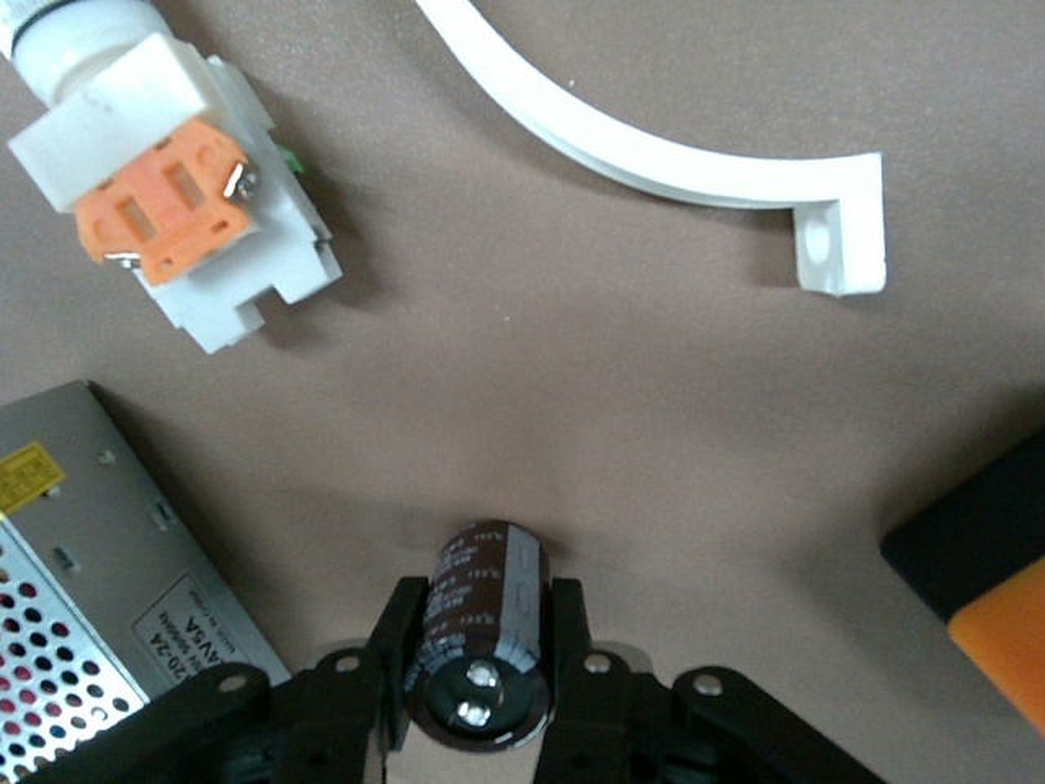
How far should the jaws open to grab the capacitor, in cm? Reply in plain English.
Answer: Maybe 2.4 cm.
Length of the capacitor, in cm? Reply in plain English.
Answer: Roughly 5.1 cm at its longest.
